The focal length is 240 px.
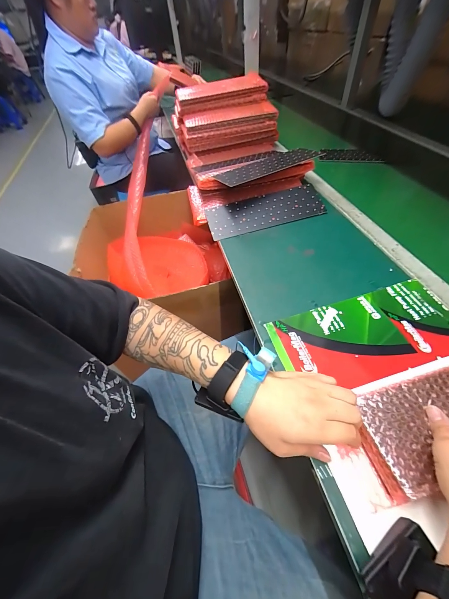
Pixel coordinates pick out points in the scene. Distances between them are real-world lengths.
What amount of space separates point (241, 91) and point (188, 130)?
0.235 metres

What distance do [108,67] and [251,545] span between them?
1.600 metres

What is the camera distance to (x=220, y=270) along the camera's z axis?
39.81 inches

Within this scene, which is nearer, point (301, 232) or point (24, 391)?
point (24, 391)

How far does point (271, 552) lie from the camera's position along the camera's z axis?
0.353 meters

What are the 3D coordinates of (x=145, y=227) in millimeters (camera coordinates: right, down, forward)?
(-382, -352, 1190)

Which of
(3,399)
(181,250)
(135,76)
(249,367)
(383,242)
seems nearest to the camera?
(3,399)

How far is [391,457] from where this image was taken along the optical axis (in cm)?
25.9

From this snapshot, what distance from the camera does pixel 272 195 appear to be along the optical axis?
23.84 inches

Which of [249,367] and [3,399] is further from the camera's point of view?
[249,367]

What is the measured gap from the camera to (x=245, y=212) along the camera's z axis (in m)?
0.587

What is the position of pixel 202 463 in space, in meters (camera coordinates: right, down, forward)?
(-0.035, 0.269, 0.400)

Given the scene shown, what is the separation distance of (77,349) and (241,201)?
496mm

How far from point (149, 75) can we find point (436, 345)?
1.507 metres

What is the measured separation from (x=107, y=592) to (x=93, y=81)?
1409 mm

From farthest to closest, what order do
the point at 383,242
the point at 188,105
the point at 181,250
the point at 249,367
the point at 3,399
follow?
the point at 181,250
the point at 188,105
the point at 383,242
the point at 249,367
the point at 3,399

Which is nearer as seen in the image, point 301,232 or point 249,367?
point 249,367

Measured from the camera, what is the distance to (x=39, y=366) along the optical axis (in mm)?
199

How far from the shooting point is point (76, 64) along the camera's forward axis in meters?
0.948

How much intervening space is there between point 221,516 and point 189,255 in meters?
0.846

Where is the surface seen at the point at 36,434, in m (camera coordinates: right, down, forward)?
(-0.126, 0.091, 0.166)

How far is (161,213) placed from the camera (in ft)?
3.739

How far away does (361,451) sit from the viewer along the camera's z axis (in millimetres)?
284
